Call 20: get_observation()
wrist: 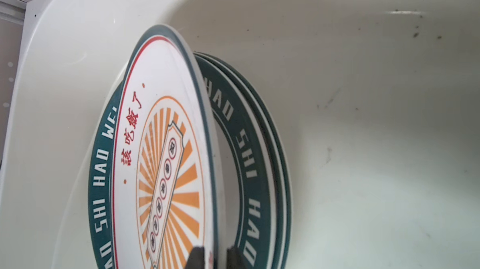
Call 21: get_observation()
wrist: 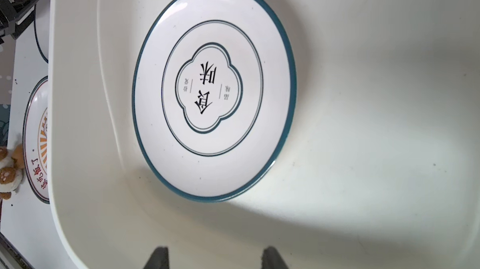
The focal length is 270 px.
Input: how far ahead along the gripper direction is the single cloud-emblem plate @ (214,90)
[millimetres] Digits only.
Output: 160
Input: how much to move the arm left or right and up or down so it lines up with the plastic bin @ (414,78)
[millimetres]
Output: 124 right, 27 up
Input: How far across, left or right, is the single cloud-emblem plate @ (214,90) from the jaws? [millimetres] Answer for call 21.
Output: 3 right
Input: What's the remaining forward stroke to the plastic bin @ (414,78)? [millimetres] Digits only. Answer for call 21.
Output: 91
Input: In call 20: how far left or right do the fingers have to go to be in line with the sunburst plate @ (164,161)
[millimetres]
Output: 26 left
